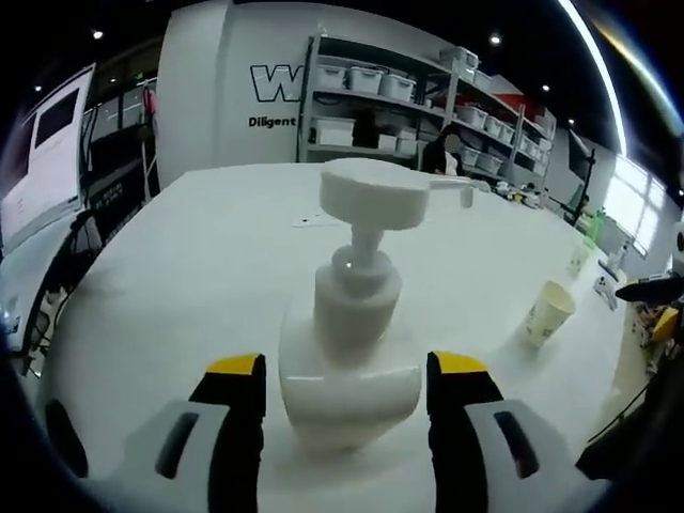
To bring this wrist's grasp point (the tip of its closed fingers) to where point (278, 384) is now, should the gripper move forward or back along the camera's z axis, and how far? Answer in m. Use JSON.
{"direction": "forward", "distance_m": 0.066}

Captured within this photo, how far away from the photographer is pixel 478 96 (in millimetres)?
2264

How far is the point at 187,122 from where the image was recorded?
5.330 feet

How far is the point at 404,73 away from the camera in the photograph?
2263 mm

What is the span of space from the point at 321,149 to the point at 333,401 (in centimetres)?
233.7

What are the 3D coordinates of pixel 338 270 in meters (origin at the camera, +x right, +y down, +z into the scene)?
(-0.003, 0.004, 0.072)

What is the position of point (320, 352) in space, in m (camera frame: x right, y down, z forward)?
(-0.012, 0.039, 0.088)

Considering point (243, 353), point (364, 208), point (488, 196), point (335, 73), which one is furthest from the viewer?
point (335, 73)

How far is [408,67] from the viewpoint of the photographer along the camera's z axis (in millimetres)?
2028

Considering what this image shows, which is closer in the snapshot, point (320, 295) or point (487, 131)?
point (320, 295)

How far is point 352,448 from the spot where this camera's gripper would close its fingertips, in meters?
0.117

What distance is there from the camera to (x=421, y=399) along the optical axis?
0.191m

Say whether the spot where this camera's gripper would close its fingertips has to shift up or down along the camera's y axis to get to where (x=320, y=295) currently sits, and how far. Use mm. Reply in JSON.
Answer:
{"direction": "up", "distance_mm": 38}

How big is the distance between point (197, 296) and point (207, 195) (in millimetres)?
458

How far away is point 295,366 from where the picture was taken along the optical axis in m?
0.084

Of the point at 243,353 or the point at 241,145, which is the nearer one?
the point at 243,353

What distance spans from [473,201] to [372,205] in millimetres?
1005

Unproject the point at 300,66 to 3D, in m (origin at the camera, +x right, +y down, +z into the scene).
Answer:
(-0.540, -2.195, 1.871)

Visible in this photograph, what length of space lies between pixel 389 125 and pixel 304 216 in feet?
9.055

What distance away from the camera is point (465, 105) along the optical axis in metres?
2.517

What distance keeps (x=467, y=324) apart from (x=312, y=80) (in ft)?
7.238

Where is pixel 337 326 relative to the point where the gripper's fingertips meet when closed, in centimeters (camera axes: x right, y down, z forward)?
(-0.1, -2.7, -4.9)

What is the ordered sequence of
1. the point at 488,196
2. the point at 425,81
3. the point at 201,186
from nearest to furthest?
1. the point at 201,186
2. the point at 488,196
3. the point at 425,81

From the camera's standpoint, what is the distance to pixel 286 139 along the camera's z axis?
2354 mm

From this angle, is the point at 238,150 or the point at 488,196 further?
the point at 238,150

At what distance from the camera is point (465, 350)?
0.243 m

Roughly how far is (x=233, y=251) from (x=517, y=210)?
1.284m
